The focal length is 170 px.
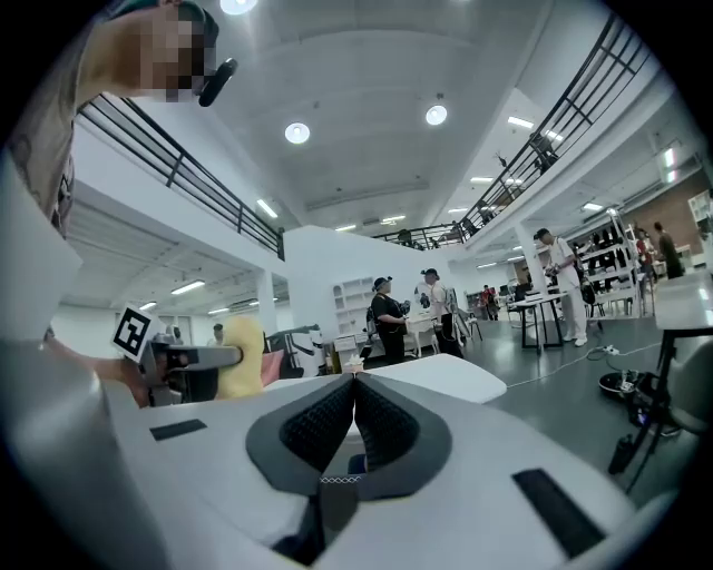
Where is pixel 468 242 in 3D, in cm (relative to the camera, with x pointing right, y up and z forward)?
(410.4, 170.7, 524.5)

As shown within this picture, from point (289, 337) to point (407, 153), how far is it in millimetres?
6611

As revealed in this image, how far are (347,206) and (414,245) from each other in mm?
3590

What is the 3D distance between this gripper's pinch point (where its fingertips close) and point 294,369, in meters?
2.931

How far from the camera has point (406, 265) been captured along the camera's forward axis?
4067mm

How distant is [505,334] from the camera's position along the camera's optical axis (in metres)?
3.137

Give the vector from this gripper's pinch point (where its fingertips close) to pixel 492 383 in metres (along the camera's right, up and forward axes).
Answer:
(0.543, -0.310, 0.382)

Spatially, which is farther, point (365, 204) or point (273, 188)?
point (365, 204)

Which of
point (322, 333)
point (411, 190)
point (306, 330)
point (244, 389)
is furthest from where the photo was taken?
point (411, 190)

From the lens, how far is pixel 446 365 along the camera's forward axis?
2.724 feet

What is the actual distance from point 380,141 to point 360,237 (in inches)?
132.59

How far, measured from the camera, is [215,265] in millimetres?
3061

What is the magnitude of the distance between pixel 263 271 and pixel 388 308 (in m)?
2.731

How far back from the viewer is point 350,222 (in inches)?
338.12

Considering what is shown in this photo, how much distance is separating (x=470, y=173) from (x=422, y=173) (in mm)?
1877

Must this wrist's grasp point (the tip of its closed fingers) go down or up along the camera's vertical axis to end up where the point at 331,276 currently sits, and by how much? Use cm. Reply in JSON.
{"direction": "up", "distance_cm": 36.8}

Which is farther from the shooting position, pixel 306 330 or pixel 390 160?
pixel 390 160

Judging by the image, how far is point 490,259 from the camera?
22.374 feet

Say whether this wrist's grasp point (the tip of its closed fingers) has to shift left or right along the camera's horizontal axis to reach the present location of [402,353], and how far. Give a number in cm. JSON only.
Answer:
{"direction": "right", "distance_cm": 72.7}

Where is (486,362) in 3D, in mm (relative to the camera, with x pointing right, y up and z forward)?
(2155, -1190, 2201)

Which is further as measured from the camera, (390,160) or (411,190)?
(411,190)

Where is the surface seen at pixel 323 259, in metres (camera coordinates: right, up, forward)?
(-0.773, 0.750, 4.173)

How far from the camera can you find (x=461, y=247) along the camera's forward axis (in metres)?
5.623

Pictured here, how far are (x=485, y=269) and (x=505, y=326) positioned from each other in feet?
13.944

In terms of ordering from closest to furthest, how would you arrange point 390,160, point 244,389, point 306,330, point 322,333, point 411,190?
point 244,389 < point 306,330 < point 322,333 < point 390,160 < point 411,190

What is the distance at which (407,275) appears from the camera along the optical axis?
401.3cm

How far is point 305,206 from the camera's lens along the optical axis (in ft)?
21.829
